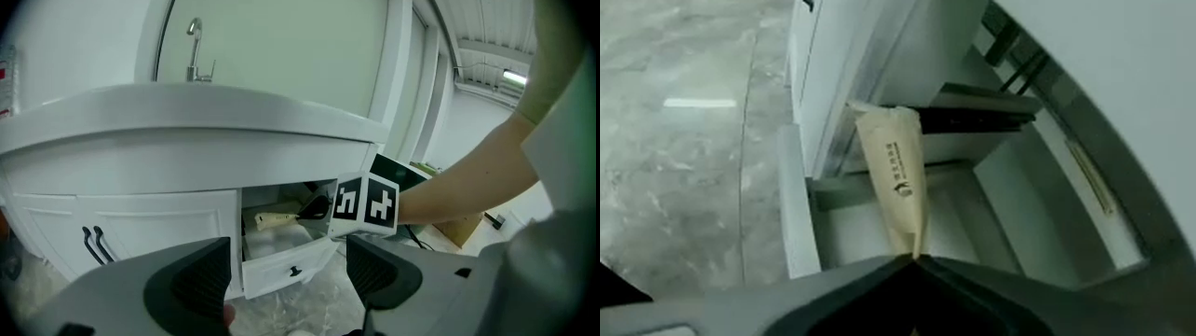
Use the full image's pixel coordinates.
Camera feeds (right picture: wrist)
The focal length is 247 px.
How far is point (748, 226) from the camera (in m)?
0.512
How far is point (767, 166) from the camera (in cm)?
62.7
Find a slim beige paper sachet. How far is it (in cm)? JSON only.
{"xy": [892, 171], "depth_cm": 11.6}
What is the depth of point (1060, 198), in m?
0.483
